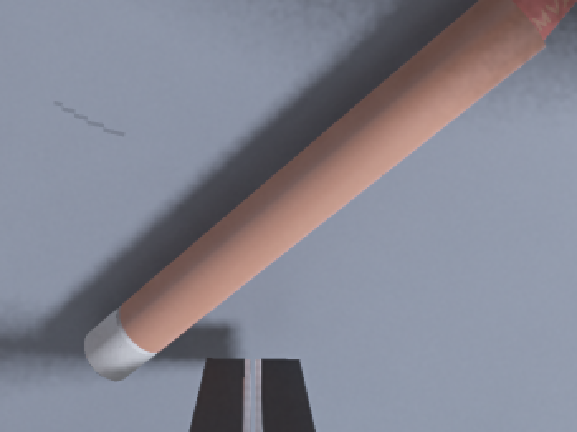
Input: Which one is closer to the lens, pixel [134, 136] or pixel [432, 288], in this image?
Output: pixel [134, 136]
Input: Of pixel [344, 171] and pixel [240, 328], which has the smaller depth?
Output: pixel [344, 171]
Input: Is pixel [518, 247] further back in the scene than the marker at pixel [352, 153]?
Output: yes
Input: how about pixel [207, 202], is it farther than 5.1 cm from the camera
Output: yes
Input: Let me know the depth of pixel [230, 93].
Output: about 10.4 cm
Input: Not the pixel distance, the real one: how far is the marker at pixel [352, 153] from pixel [230, 93]?
Output: about 2.4 cm
